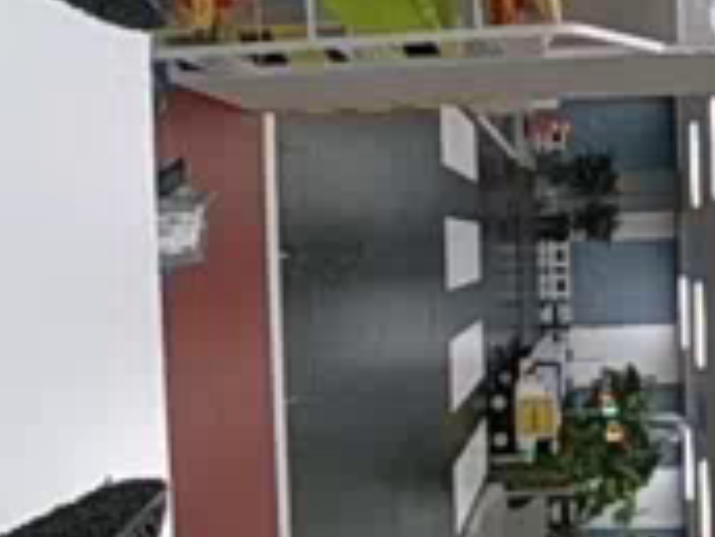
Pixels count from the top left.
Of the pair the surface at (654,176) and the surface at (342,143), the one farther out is the surface at (654,176).
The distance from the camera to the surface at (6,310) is 0.5 m.
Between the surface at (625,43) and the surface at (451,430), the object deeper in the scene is the surface at (451,430).
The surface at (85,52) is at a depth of 0.5 m.
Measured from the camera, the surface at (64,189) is 0.5 m away.
